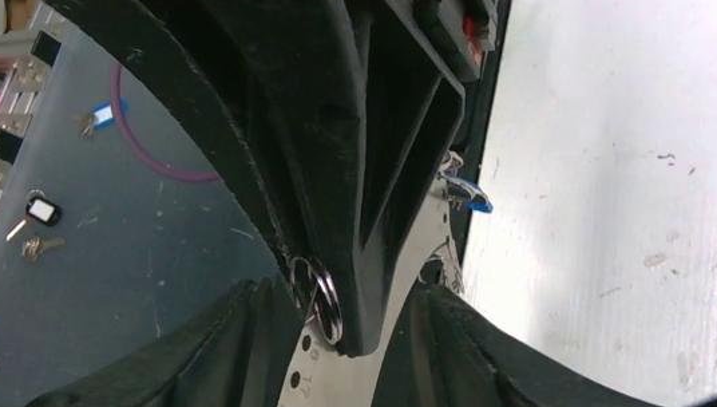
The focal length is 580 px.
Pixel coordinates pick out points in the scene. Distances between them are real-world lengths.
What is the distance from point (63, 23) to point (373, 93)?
2.168ft

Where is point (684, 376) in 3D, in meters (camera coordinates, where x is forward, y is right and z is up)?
(0.293, 0.166, -0.089)

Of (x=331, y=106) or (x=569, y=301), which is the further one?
(x=569, y=301)

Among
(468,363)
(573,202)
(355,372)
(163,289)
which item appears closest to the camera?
(468,363)

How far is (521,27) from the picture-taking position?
1.345 feet

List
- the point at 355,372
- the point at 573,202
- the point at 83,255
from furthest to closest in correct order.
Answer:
the point at 83,255 → the point at 573,202 → the point at 355,372

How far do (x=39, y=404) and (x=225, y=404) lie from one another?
0.038m

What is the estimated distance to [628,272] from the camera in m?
0.323

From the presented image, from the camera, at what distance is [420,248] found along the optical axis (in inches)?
7.96

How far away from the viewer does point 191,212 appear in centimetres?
48.0

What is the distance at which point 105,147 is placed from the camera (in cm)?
56.1

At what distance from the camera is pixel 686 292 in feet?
1.007

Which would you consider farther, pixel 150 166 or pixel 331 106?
pixel 150 166

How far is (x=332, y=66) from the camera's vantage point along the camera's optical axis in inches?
4.01

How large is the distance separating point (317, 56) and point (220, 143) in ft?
0.127

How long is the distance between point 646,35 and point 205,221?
34.3cm

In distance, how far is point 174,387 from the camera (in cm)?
7.8

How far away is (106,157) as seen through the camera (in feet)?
1.823

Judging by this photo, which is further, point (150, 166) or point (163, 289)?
point (150, 166)

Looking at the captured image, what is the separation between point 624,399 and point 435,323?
5.2 cm

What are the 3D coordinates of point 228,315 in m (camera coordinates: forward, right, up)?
(0.113, -0.026, -0.022)

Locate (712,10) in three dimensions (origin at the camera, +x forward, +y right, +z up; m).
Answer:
(0.357, 0.215, 0.117)

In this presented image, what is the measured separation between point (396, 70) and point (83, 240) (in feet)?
1.550
